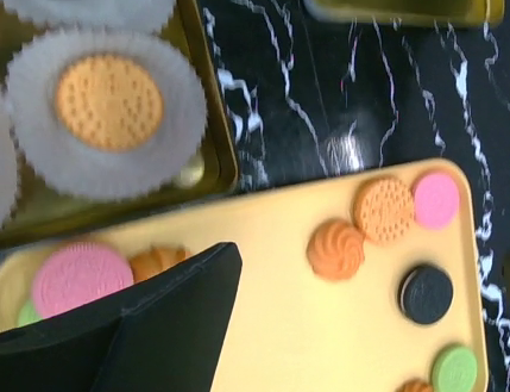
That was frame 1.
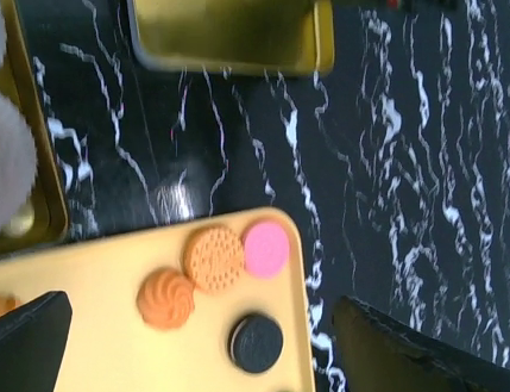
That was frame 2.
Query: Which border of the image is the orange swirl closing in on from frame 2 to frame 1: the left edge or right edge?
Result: right edge
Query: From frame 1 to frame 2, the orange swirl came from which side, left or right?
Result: right
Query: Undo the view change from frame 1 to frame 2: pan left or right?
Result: left
